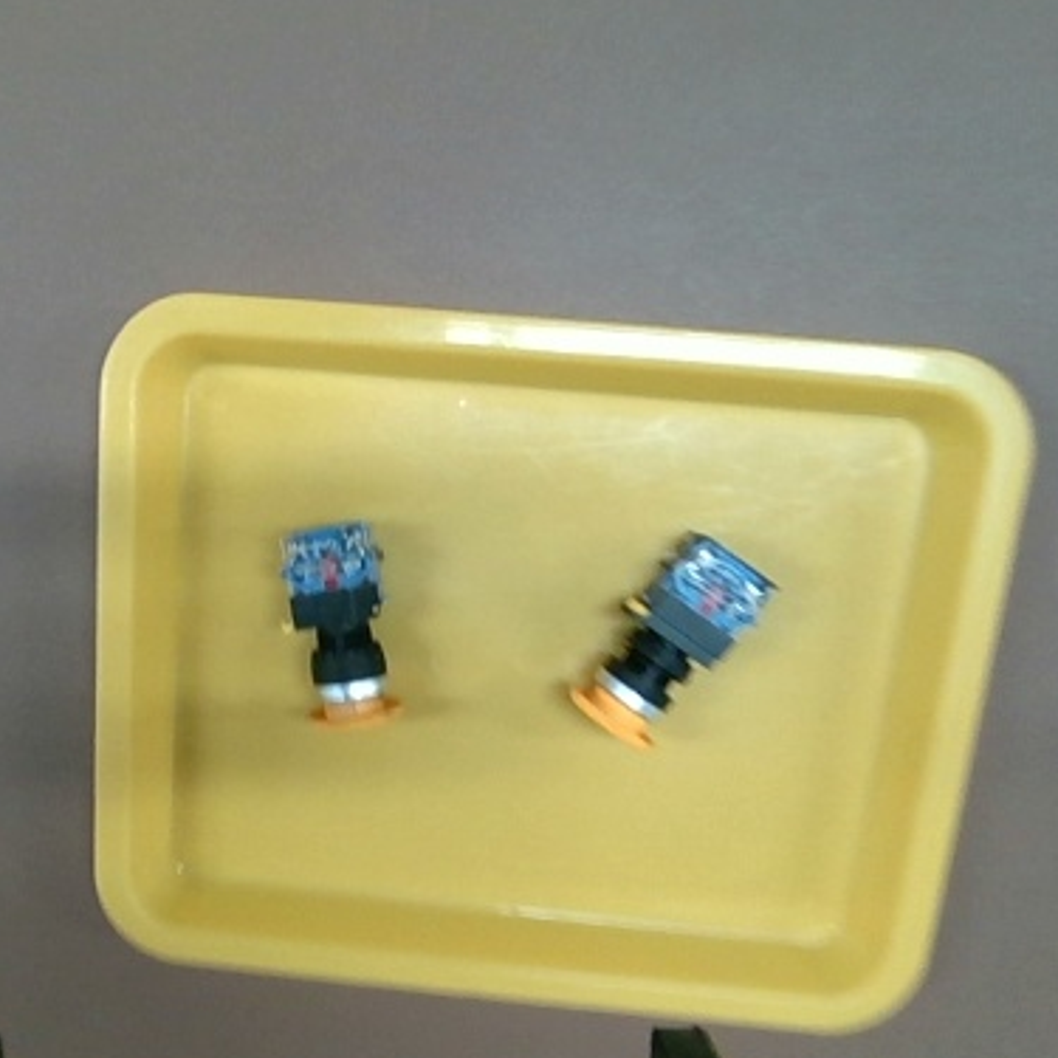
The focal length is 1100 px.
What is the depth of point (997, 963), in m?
0.451
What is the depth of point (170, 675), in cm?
45.0
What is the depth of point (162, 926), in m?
0.450
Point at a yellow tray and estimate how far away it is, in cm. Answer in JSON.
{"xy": [481, 847], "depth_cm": 46.1}
